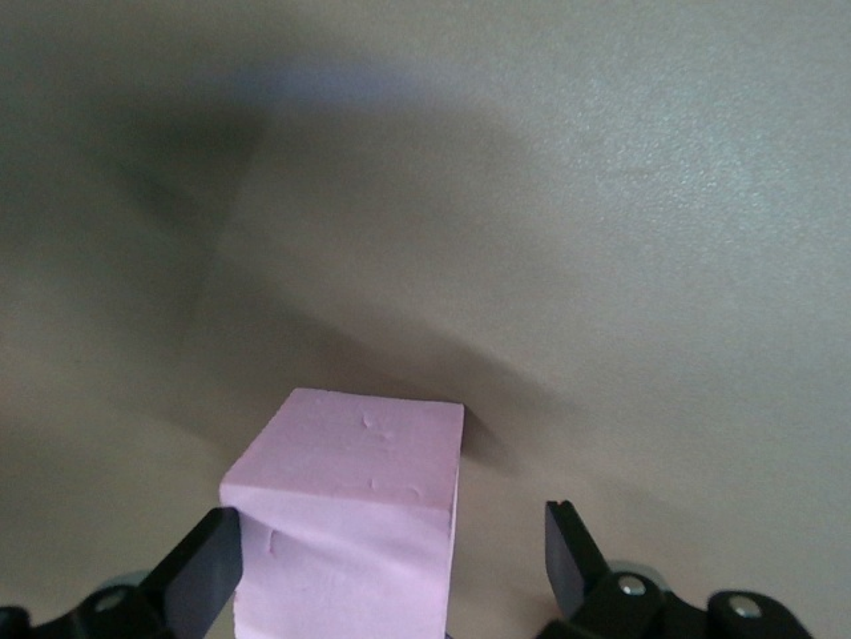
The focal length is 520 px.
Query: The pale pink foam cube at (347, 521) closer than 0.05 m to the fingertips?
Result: yep
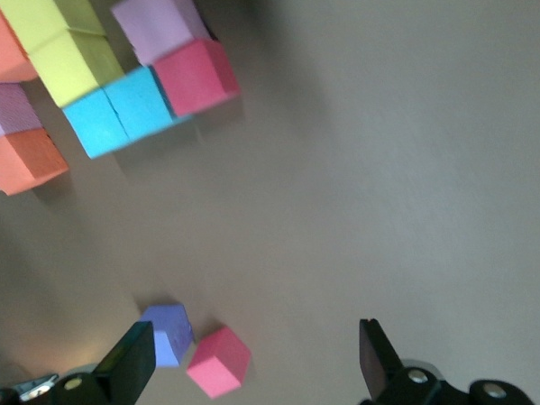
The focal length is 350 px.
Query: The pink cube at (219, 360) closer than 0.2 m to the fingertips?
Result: nope
